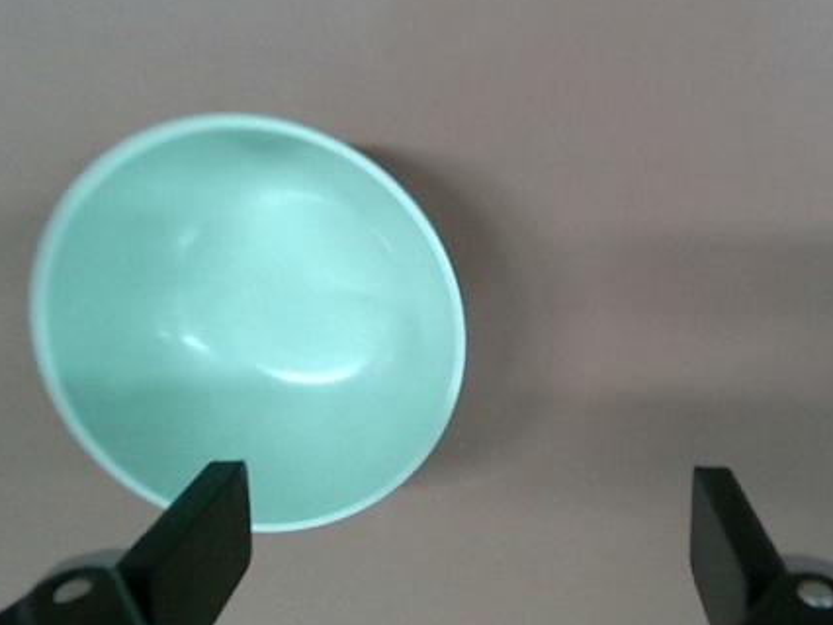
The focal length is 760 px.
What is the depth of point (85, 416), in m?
0.250
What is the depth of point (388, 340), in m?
0.283
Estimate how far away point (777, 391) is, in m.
0.289
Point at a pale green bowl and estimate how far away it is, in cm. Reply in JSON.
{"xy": [245, 297], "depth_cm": 28.5}
